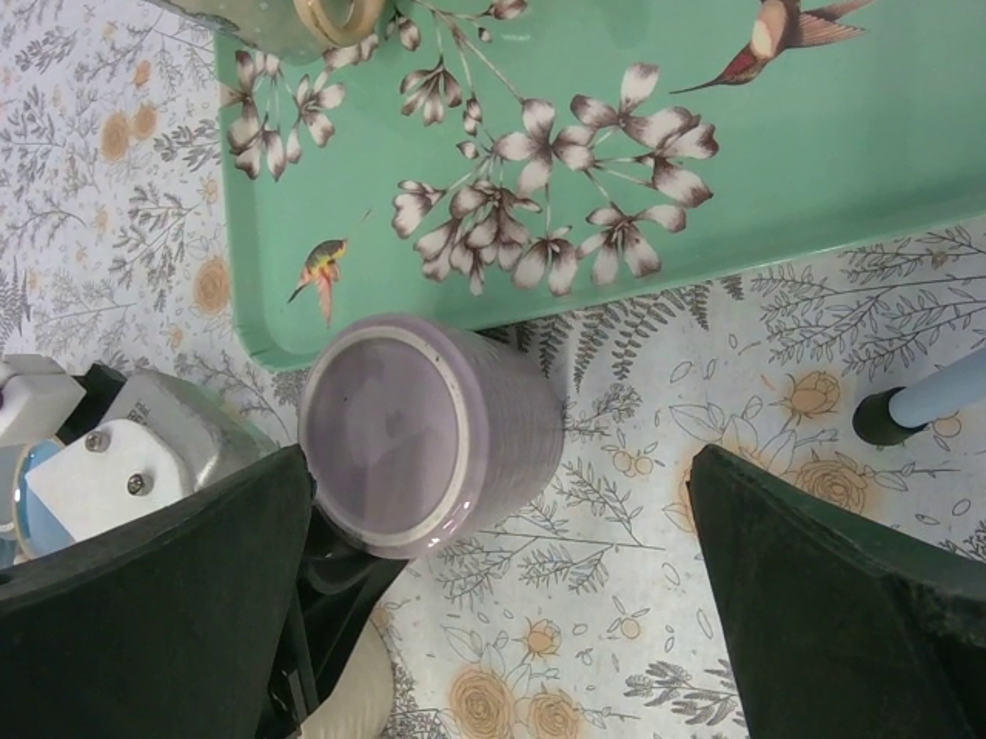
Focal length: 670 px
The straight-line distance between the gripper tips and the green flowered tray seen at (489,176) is 23 centimeters.
